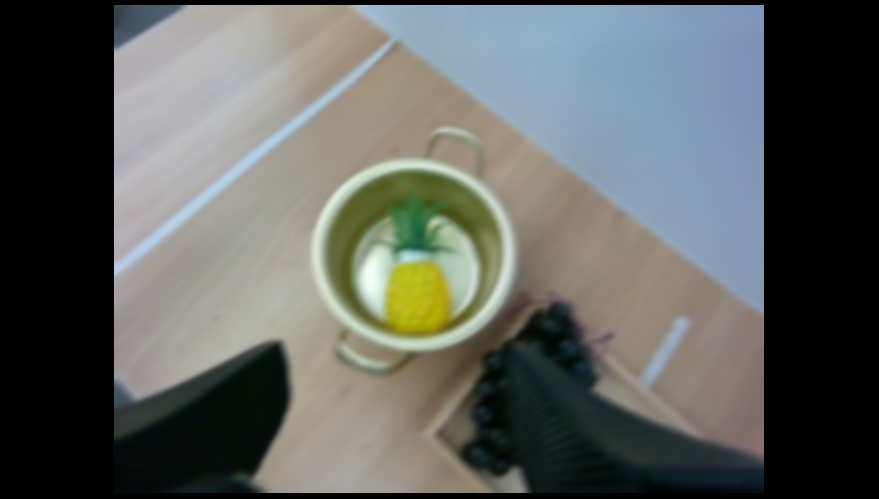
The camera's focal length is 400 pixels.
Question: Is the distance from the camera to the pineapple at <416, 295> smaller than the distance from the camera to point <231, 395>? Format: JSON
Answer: {"result": false}

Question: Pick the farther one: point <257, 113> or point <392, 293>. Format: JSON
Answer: {"result": "point <257, 113>"}

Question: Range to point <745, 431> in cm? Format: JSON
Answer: {"result_cm": 35.9}

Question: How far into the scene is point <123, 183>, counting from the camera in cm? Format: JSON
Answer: {"result_cm": 39.9}

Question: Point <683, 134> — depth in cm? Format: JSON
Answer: {"result_cm": 31.3}

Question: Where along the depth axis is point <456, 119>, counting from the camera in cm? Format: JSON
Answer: {"result_cm": 45.0}

